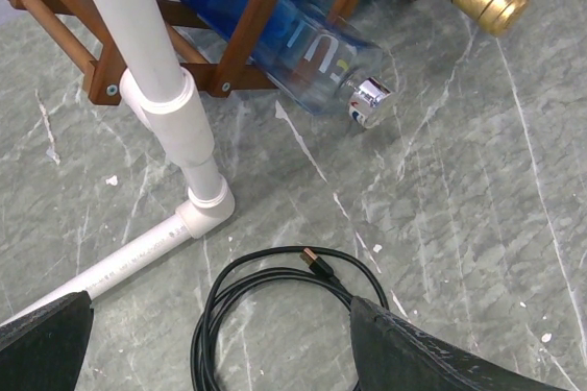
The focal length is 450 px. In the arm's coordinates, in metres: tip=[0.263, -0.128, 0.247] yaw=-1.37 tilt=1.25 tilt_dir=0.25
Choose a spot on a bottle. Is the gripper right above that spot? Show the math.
Bottle: pixel (317, 57)
Going straight down, the gripper lands at: (272, 373)
Offset right in the image ≈ 0.046 m
Offset up in the image ≈ 0.226 m
Image right, in the arm's axes = (cos(yaw), sin(yaw)) = (cos(-1.37), sin(-1.37)) = (0.199, -0.980)
Image up, in the arm's axes = (-sin(yaw), cos(yaw)) = (0.980, 0.199)
Move = offset right × image right + offset up × image up = 0.046 × (0.199, -0.980) + 0.226 × (0.980, 0.199) = (0.231, 0.000) m
New position = tip + move = (0.263, -0.128) + (0.231, 0.000) = (0.494, -0.128) m
Length of the move = √(0.231² + 0.000²) = 0.231 m
Lined up (within 0.02 m)? 0.231 ≥ 0.02, so no
